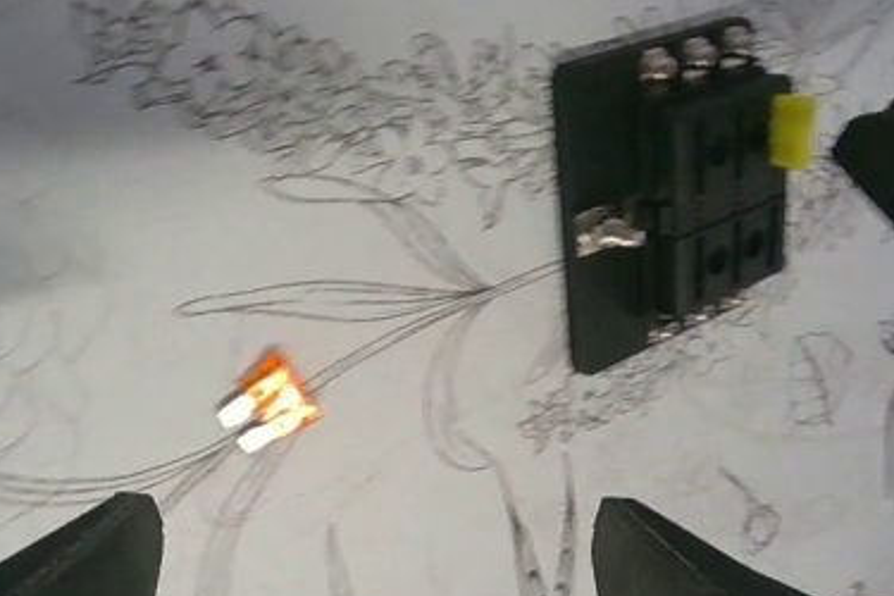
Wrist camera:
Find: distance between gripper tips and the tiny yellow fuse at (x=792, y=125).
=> 6.7 inches.
